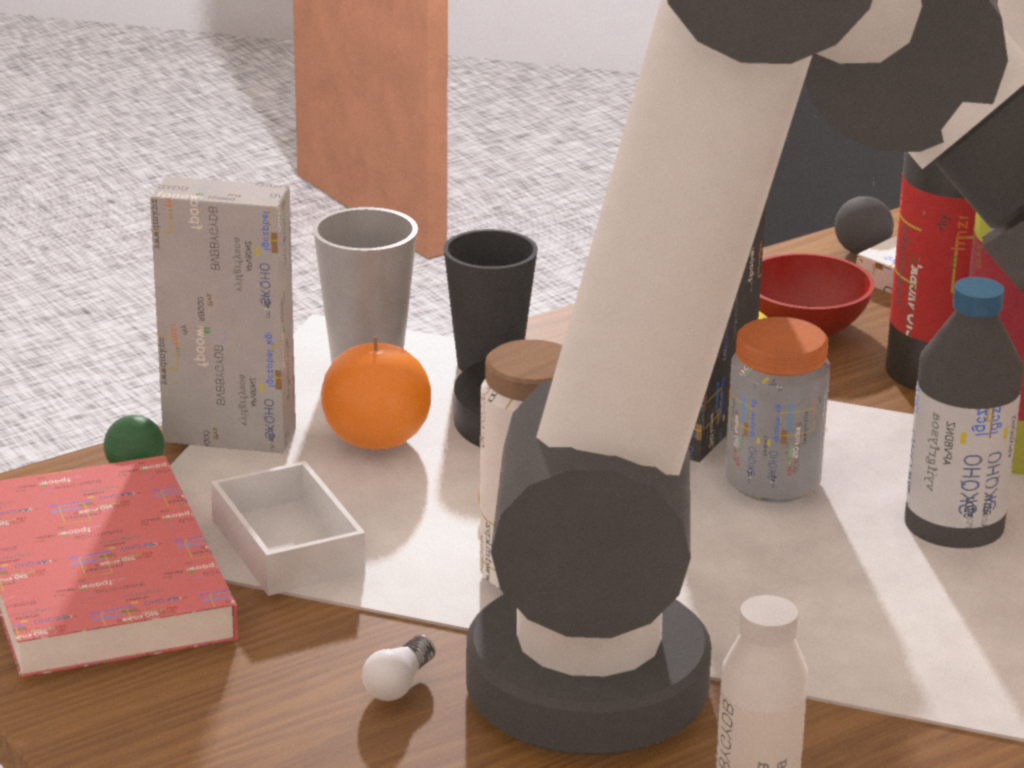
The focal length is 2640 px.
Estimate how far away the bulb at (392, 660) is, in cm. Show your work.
Real span: about 2.4 cm
Opposite edges: (380, 651), (413, 677)
Apparent span = sqrt((413 - 380)^2 + (677 - 651)^2) = 42 px
Distance = focal length * real span / apparent span = 2640 * 2.4 / 42 = 150.9 cm
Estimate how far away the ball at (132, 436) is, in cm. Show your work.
Real span: about 3.7 cm
Opposite edges: (104, 441), (161, 432)
Apparent span = sqrt((161 - 104)^2 + (441 - 432)^2) = 58 px
Distance = focal length * real span / apparent span = 2640 * 3.7 / 58 = 168.4 cm
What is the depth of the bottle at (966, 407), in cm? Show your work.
Real span: about 17.4 cm
Opposite edges: (951, 547), (981, 277)
Apparent span = sqrt((981 - 951)^2 + (547 - 277)^2) = 272 px
Distance = focal length * real span / apparent span = 2640 * 17.4 / 272 = 168.9 cm
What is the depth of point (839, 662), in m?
1.543
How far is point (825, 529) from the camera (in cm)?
167.9
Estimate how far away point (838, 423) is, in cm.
180.5
